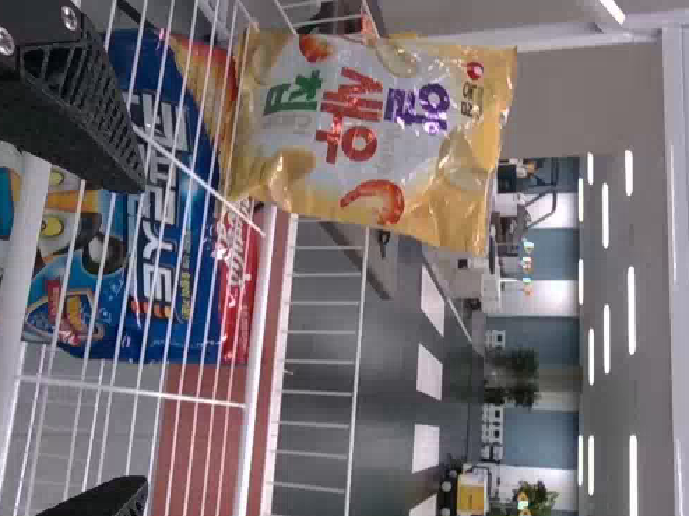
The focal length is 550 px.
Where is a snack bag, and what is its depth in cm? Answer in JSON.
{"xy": [362, 129], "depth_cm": 43.8}
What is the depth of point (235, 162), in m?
0.454
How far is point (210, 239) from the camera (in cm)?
46.8
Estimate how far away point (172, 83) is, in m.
0.440
